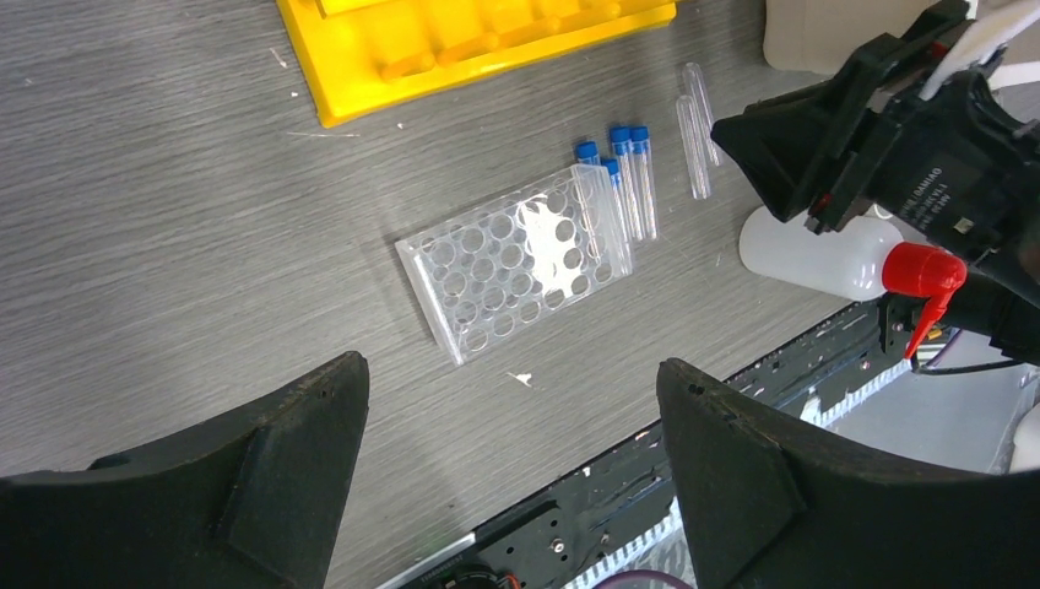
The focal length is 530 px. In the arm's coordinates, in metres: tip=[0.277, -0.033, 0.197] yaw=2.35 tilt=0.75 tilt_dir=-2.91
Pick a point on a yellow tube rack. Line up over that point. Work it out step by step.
Yellow tube rack: at (384, 49)
Spot straight below the gripper: (379, 256)
Offset right in the image: about 0.006 m
Offset up in the image: about 0.110 m
Image right, in the arm's axes = (cos(yaw), sin(yaw)) = (cos(2.35), sin(2.35)) = (-0.703, 0.711)
Image up, in the arm's axes = (-sin(yaw), cos(yaw)) = (-0.711, -0.703)
Move = offset right * image right + offset up * image up = 0.006 * (-0.703, 0.711) + 0.110 * (-0.711, -0.703) = (-0.082, -0.073) m
Goal = tip + move = (0.277, -0.033) + (-0.082, -0.073) = (0.195, -0.106) m
Distance to move = sqrt((-0.082)^2 + (-0.073)^2) = 0.110 m
Lined up before moving (within 0.02 m)? 0.110 >= 0.02, so no
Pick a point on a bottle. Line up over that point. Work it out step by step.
Bottle: at (857, 263)
Spot straight below the gripper: (379, 256)
Offset right in the image: about 0.298 m
Offset up in the image: about -0.012 m
Image right, in the arm's axes = (cos(yaw), sin(yaw)) = (cos(2.35), sin(2.35)) = (-0.703, 0.711)
Image up, in the arm's axes = (-sin(yaw), cos(yaw)) = (-0.711, -0.703)
Move = offset right * image right + offset up * image up = 0.298 * (-0.703, 0.711) + (-0.012) * (-0.711, -0.703) = (-0.201, 0.220) m
Goal = tip + move = (0.277, -0.033) + (-0.201, 0.220) = (0.076, 0.187) m
Distance to move = sqrt((-0.201)^2 + 0.220^2) = 0.298 m
Lined up before moving (within 0.02 m)? 0.298 >= 0.02, so no
